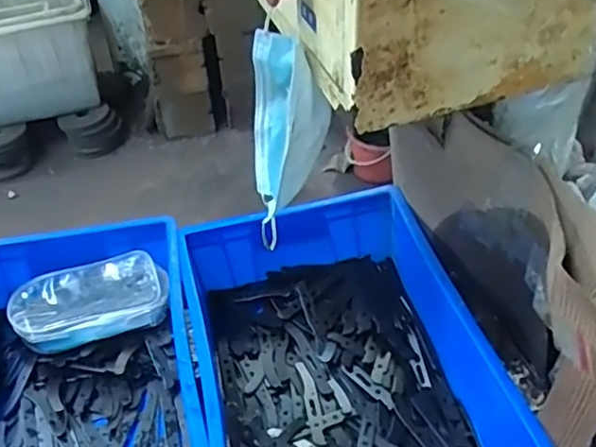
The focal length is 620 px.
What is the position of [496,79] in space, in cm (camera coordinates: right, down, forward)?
(14.5, -10.6, 48.1)

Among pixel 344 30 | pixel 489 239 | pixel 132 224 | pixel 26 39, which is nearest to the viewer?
pixel 344 30

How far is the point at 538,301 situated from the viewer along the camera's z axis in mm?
572

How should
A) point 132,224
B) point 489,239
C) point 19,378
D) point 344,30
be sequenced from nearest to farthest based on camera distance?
1. point 344,30
2. point 489,239
3. point 19,378
4. point 132,224

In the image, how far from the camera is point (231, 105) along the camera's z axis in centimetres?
220.5

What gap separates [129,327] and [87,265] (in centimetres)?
10.9

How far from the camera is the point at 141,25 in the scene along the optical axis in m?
2.338

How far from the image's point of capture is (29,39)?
2.066 m

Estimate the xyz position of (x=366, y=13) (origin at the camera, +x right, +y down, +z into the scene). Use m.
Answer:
(0.043, -0.134, 0.410)

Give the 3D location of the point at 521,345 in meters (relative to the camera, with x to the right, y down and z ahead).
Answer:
(0.251, 0.139, 0.719)

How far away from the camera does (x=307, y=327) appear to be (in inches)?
31.68

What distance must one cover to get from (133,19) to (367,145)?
1093mm

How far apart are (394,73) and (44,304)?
55.4 cm

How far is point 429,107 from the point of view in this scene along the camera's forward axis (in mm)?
476

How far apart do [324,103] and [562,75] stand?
18.4 centimetres

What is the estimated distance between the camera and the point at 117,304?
0.754m

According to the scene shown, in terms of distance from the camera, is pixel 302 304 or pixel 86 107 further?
pixel 86 107

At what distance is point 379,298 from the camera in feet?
2.692

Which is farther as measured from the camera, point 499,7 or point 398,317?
point 398,317

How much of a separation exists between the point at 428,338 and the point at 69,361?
45.0 centimetres

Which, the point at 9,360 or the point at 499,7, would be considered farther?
the point at 9,360

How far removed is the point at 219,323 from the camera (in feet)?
2.771

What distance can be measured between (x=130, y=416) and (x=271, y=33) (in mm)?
469
